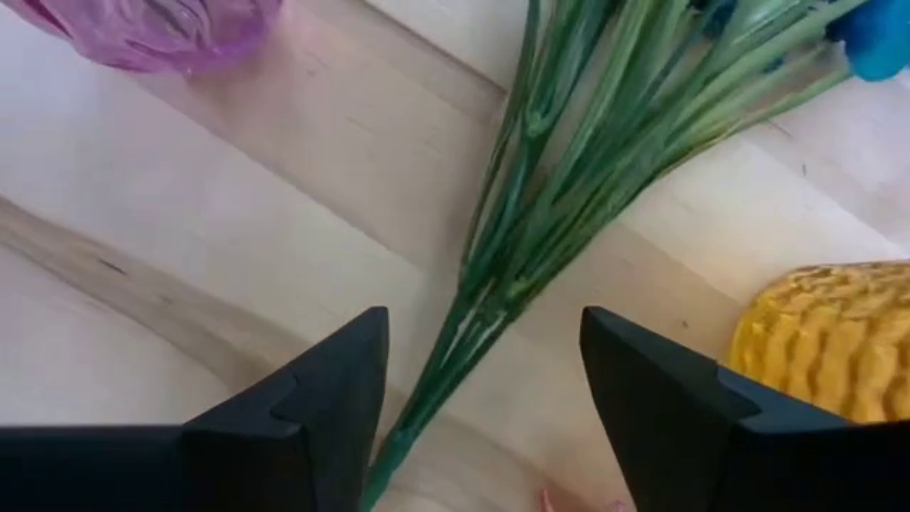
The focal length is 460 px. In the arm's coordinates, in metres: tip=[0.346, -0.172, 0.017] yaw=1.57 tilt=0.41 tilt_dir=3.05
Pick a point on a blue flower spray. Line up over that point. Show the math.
Blue flower spray: at (541, 242)
Where the gripper would land: (486, 320)
Gap right in the picture ~ 0.015 m
Gap up in the picture ~ 0.022 m
Picture right, in the arm's axes = (cos(yaw), sin(yaw)) = (cos(1.57), sin(1.57)) = (0.001, 1.000)
Picture up, in the arm's axes = (-sin(yaw), cos(yaw)) = (-1.000, 0.001)
Move = gap right * picture right + gap up * picture up = 0.015 * (0.001, 1.000) + 0.022 * (-1.000, 0.001) = (-0.022, 0.015) m
Goal = tip + move = (0.346, -0.172) + (-0.022, 0.015) = (0.324, -0.157) m
Distance to move = sqrt((-0.022)**2 + 0.015**2) = 0.027 m
Lined up to begin with (within 0.02 m)? 0.027 >= 0.02, so no
